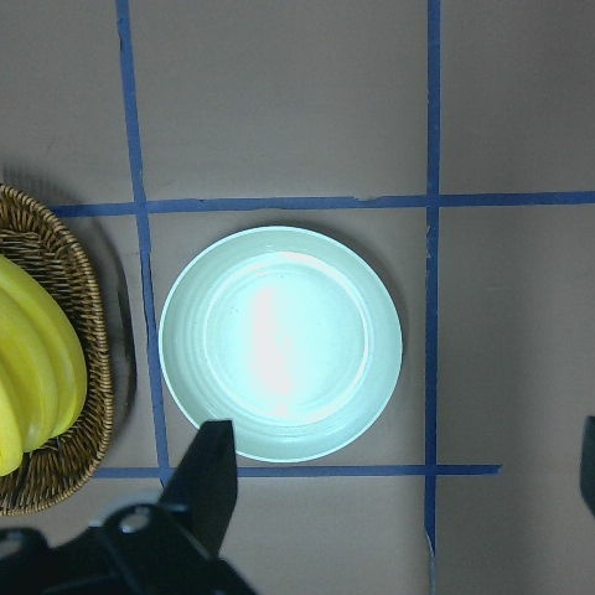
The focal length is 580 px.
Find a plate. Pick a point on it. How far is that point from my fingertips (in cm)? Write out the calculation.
Where the fingertips would meet: at (407, 436), depth ~ 15.9 cm
Plate: at (279, 340), depth ~ 48.6 cm
Forward = object depth - fingertip depth = 48.6 - 15.9 = 32.7 cm
Right of the fingertips ~ -8.4 cm
Down from the fingertips ~ -0.1 cm
Distance = sqrt(forward**2 + right**2 + down**2) = sqrt(32.7**2 + (-8.4)**2 + (-0.1)**2) = 33.8 cm
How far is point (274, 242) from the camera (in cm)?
46.1
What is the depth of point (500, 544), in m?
0.530
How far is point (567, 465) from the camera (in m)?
0.513
